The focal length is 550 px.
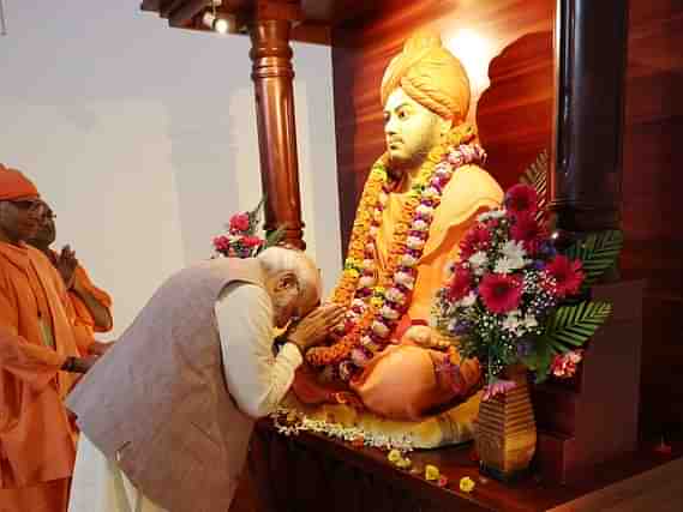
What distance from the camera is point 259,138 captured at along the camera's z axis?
269 centimetres

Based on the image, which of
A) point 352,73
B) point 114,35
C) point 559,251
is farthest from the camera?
point 114,35

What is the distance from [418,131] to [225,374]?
1195 mm

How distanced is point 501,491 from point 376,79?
6.96 feet

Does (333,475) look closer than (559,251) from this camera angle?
No

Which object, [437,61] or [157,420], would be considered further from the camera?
[437,61]

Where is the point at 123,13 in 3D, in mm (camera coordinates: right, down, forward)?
(-1555, -1725, 3836)

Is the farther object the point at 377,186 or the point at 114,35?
the point at 114,35

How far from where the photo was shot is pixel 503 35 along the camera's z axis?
7.35ft

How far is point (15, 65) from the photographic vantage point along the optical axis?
3638mm

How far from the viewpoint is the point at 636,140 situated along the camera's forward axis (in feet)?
6.12

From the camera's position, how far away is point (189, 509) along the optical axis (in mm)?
1486

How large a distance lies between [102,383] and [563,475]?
127 cm

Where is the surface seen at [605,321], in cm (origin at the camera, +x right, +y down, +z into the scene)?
(69, 17, 144)

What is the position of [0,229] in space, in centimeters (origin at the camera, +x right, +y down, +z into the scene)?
(-152, -12, 239)

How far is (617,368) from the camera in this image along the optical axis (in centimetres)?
148

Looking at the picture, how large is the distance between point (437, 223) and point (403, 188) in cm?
36

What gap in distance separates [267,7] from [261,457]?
77.9 inches

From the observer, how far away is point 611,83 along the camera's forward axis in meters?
1.42

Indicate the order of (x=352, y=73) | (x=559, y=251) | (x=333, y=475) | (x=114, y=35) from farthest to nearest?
(x=114, y=35), (x=352, y=73), (x=333, y=475), (x=559, y=251)

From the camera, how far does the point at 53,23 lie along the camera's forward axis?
3.70 m

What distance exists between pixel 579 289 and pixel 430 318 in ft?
2.07

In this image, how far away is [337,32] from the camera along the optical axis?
3.01 meters
